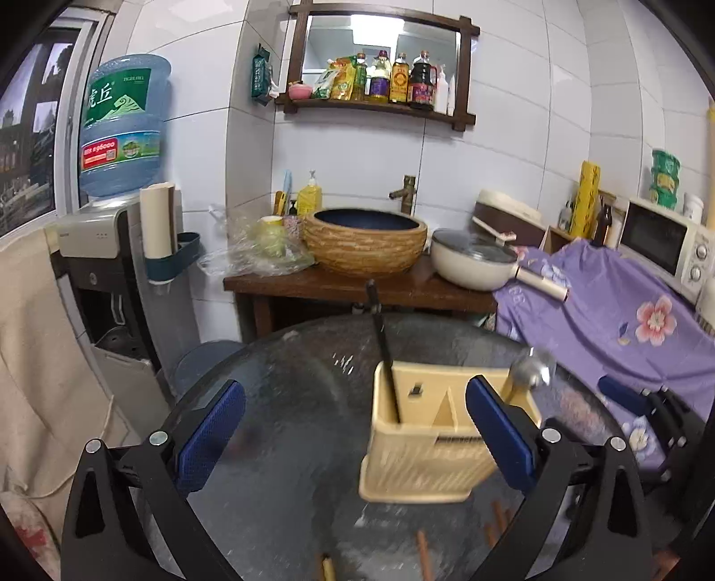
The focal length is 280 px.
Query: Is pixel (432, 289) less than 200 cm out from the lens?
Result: Yes.
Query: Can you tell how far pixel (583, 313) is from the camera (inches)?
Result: That's 24.4 in.
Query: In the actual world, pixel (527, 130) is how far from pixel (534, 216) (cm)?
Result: roughly 43.3 cm
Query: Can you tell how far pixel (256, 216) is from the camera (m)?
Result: Roughly 0.920 m.
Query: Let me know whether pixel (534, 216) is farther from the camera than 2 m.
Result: No.
